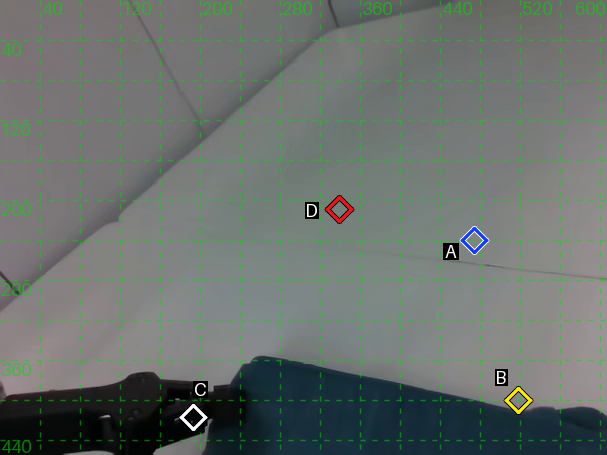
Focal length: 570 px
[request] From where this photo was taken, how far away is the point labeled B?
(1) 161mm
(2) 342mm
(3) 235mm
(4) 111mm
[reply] (2) 342mm
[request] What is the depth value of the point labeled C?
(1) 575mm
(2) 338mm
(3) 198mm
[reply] (2) 338mm
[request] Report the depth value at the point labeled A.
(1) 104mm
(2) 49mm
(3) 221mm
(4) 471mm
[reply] (4) 471mm
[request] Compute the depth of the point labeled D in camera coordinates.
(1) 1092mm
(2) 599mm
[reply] (2) 599mm
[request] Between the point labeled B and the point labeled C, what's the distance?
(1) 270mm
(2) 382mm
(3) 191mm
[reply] (3) 191mm
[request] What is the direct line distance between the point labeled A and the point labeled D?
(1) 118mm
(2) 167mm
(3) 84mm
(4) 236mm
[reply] (2) 167mm
